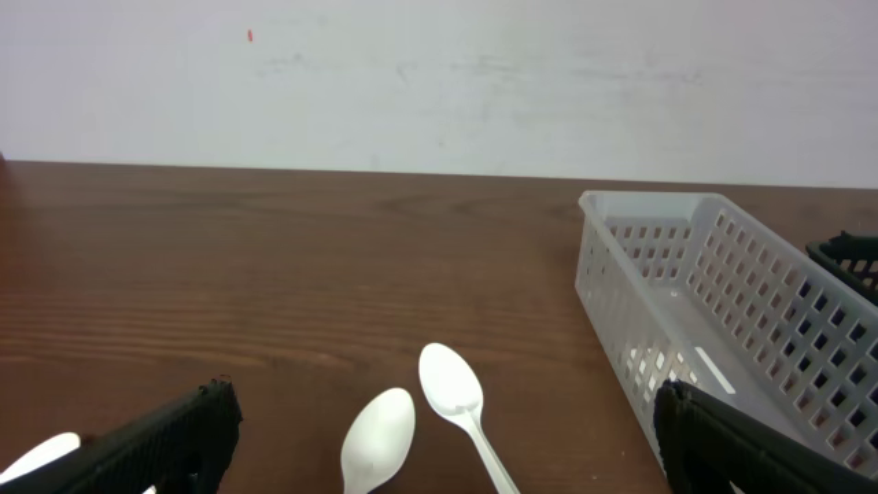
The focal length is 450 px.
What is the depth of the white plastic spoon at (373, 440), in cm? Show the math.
Actual size ≈ 3.6 cm
Edges: (349, 432), (407, 453)
Size in pixels = √((407 - 349)² + (453 - 432)²) = 62 px
Depth = focal length × actual size / size in pixels = 450 × 3.6 / 62 = 26.1 cm
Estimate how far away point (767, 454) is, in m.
0.064
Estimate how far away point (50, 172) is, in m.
0.563
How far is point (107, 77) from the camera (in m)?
0.531
